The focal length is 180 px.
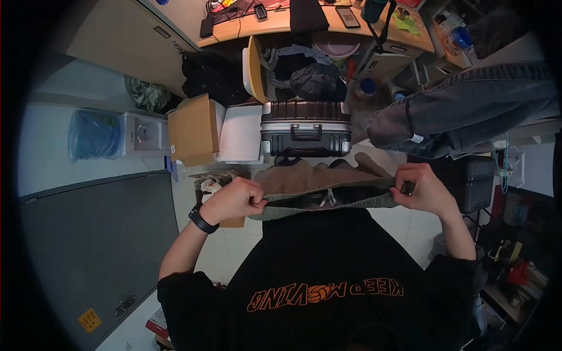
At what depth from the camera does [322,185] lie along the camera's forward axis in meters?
0.446

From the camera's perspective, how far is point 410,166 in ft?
0.910

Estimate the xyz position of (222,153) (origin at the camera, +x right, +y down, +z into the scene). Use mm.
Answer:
(-475, -137, 1133)

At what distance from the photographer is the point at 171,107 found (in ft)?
4.343

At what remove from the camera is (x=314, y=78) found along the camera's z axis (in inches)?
30.87

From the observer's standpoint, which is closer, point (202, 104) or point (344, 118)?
point (344, 118)

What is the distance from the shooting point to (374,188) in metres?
0.431

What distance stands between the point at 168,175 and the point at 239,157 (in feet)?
3.239

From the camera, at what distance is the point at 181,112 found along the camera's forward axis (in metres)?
0.920

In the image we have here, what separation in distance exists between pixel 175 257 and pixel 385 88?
5.181 ft

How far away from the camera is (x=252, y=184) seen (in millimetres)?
347

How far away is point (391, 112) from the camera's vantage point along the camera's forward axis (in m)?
0.516

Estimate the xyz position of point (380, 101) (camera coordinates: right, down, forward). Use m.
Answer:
(0.697, -0.582, 1.249)

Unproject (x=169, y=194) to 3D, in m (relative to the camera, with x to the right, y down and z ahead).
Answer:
(-1.302, 0.217, 1.548)

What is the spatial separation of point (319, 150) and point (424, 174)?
21.77 inches

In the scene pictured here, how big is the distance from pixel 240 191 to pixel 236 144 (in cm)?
90.3

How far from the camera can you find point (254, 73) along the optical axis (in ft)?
2.343

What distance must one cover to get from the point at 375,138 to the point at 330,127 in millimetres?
206

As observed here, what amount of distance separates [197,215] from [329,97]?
2.672ft
